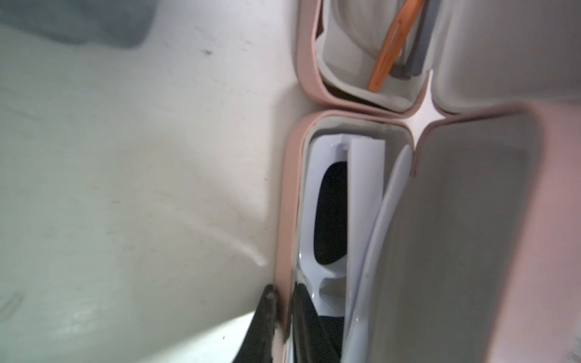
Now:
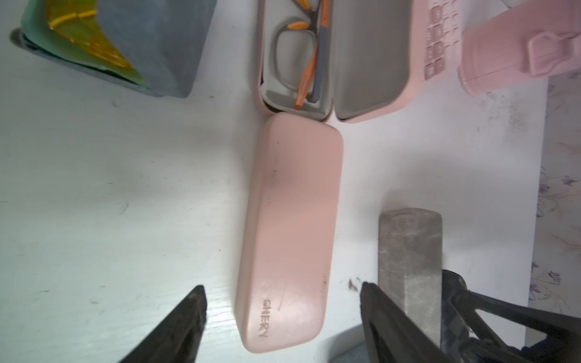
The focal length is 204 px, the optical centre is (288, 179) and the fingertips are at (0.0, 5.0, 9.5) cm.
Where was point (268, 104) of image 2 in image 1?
[325, 78]
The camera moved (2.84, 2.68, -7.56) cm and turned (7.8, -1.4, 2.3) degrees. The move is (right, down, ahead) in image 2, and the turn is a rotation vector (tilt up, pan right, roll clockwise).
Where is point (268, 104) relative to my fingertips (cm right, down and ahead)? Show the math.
Match in image 1: (325, 78)
Lens distortion: small
Without the rotation = (325, 78) rotated by (-7.8, 1.4, -2.3) degrees = (325, 109)
Disparity in x = 325 - 268 = 57 px
Pixels from centre = 325 - 288 = 37 px
Depth = (focal length * move right - pixels from centre * move ahead) / disparity = (204 * 2.84 - 37 * (-7.56)) / 57 = (579.36 - (-279.72)) / 57 = 859.08 / 57 = 15.1 cm
Right of the camera ≈ -1.5 cm
Down from the camera ≈ -5.2 cm
From the fingertips = (right, down, depth) - fingertips = (-1.5, -5.2, 15.1) - (0.0, 5.0, 9.5) = (-1.5, -10.2, 5.6) cm
If I closed now, would that point be between the fingertips? no
